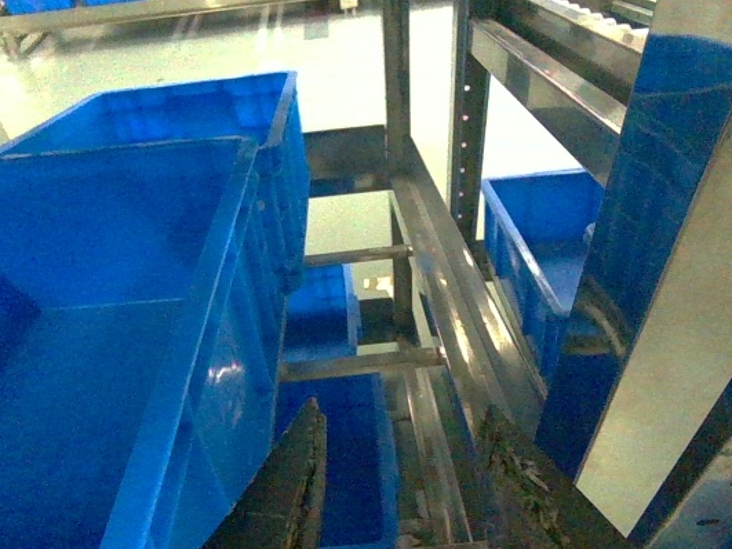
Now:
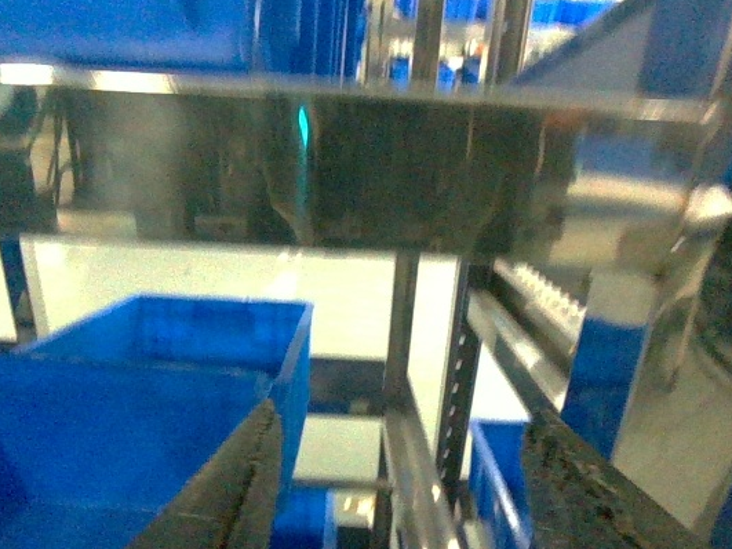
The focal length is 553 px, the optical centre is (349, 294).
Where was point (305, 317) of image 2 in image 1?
[289, 84]
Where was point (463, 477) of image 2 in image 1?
[479, 238]
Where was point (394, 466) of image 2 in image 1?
[409, 232]
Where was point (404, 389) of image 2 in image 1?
[409, 154]
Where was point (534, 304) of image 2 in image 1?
[551, 19]
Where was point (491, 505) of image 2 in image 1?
[508, 259]
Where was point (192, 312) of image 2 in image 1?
[164, 102]
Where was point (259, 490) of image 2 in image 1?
on the gripper
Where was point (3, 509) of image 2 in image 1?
[17, 320]
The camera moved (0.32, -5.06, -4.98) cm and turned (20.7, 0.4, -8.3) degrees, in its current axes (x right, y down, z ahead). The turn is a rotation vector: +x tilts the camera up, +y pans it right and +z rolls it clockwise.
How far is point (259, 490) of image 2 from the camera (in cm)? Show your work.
Match in image 1: it moves with the camera, so can't triangulate
Depth by eye ≈ 8.3 cm
